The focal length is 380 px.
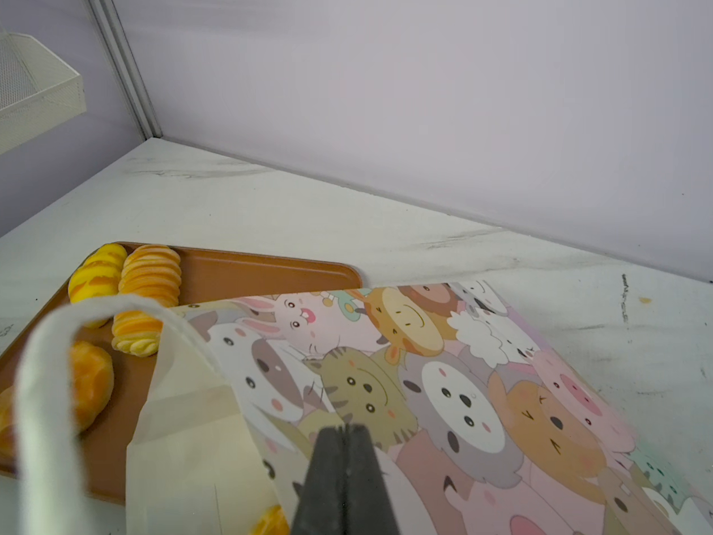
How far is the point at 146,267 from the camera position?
447mm

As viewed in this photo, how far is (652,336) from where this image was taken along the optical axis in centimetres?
41.7

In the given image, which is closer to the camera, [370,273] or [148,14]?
[370,273]

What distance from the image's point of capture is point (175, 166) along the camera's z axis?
0.667 metres

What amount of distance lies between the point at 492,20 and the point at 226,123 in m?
0.479

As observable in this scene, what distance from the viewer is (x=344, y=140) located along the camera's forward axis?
0.584 m

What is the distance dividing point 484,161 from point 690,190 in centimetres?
21.7

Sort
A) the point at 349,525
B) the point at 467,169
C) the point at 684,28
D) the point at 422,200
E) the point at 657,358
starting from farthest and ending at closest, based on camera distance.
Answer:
the point at 422,200, the point at 467,169, the point at 657,358, the point at 684,28, the point at 349,525

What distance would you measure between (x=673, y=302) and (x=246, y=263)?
50.2 centimetres

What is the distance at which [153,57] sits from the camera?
2.133 feet

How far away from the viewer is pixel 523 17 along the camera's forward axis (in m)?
0.382

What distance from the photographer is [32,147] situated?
0.598m

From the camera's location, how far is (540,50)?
39.5cm

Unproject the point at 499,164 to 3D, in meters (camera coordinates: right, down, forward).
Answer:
(0.187, -0.129, 0.501)

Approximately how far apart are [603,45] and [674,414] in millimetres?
331

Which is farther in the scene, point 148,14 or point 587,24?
point 148,14

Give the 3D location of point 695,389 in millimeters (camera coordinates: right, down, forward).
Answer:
(316, 104, 382)
